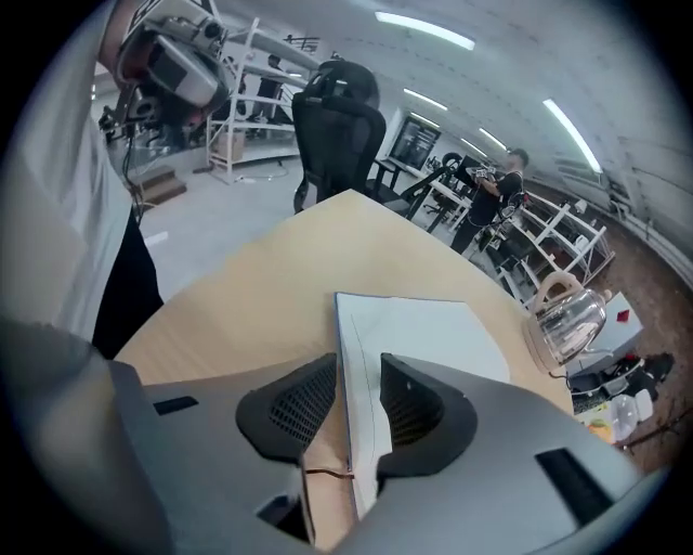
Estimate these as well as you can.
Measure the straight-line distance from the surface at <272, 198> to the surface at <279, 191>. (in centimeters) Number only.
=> 22.7
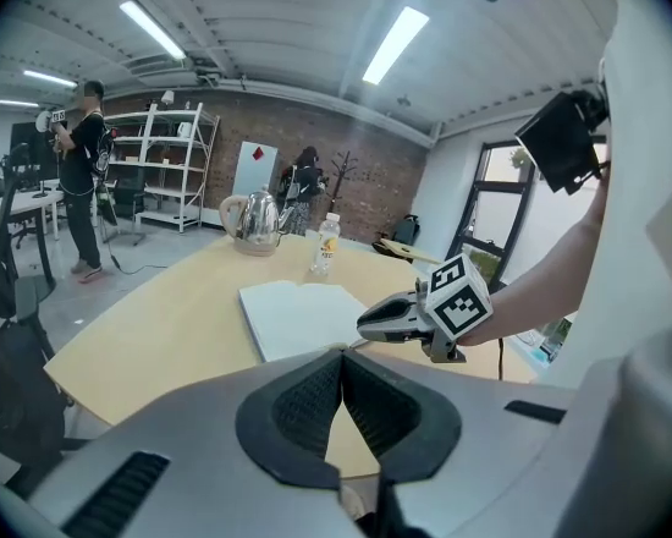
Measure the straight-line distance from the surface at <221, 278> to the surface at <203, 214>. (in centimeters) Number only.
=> 348.5
